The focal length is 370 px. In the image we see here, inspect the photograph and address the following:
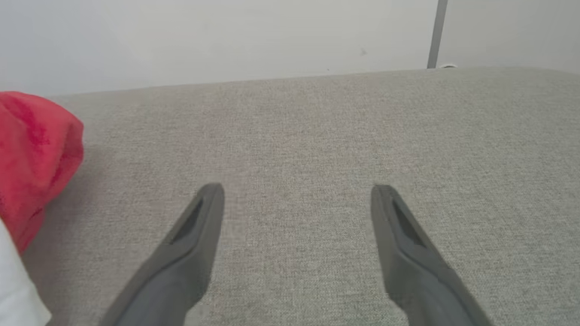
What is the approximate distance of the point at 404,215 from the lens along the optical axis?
9.2 centimetres

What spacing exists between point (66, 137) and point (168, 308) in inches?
6.47

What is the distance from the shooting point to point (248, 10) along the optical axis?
0.48 meters

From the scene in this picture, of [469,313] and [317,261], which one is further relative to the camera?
[317,261]

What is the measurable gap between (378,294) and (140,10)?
0.46 meters

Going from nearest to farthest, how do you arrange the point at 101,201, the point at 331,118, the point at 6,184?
the point at 6,184, the point at 101,201, the point at 331,118

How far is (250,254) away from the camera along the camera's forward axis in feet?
0.63

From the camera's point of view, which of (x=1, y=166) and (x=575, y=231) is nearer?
(x=1, y=166)

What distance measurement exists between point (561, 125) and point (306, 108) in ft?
0.63

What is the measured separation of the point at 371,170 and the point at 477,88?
0.539 ft

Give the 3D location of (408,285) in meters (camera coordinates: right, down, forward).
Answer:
(0.025, 0.026, 0.082)

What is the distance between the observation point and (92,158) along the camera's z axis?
0.26 meters

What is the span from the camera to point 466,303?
70mm

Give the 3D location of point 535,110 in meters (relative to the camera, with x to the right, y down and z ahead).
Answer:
(0.194, -0.041, 0.290)

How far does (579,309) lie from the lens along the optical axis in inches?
6.37

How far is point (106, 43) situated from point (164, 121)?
0.933 feet

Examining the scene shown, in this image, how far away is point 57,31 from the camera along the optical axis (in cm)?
48.5

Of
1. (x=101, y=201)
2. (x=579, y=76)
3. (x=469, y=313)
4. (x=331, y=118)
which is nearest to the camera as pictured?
(x=469, y=313)

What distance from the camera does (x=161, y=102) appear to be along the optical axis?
327 millimetres

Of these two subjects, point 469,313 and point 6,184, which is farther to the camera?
point 6,184

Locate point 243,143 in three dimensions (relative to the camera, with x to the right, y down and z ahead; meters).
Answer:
(-0.033, -0.014, 0.264)

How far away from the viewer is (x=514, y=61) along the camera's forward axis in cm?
61.5
